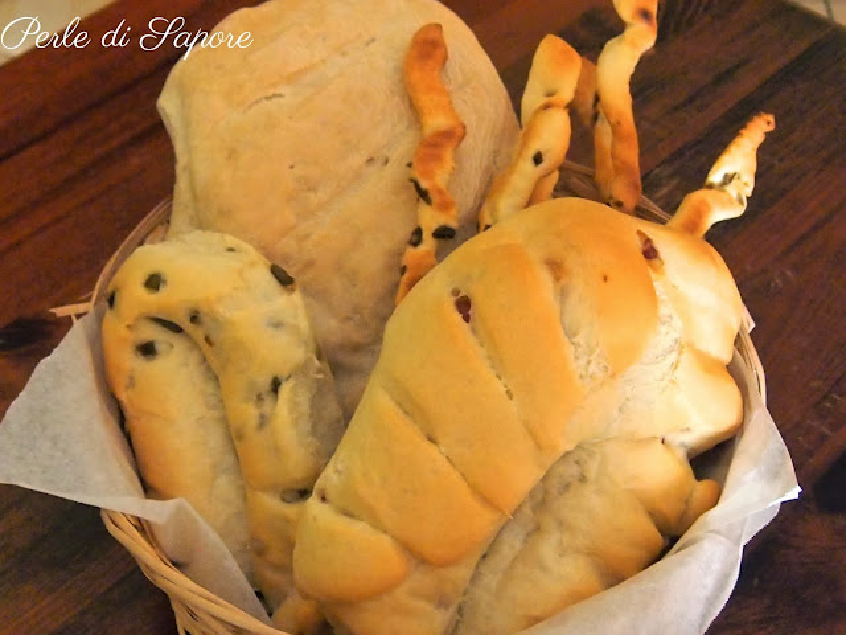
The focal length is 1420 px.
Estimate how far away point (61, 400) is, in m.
0.625
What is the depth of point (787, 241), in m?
0.775
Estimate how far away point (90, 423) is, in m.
0.616
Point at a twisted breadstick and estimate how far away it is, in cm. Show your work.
Pixel: (430, 154)
Edge pixels: (398, 302), (432, 24)
Size in the image = sqrt((432 - 398)^2 + (302 - 24)^2) = 280 px
Physical size ≈ 12.9 cm
Depth = focal length * physical size / size in the image = 1420 * 12.9 / 280 = 65.4 cm
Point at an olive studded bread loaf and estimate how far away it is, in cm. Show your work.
Pixel: (245, 372)
Edge pixels: (168, 242), (290, 592)
Size in the image = sqrt((290 - 168)^2 + (592 - 242)^2) = 371 px
Physical size ≈ 16.1 cm
Depth = focal length * physical size / size in the image = 1420 * 16.1 / 371 = 61.6 cm
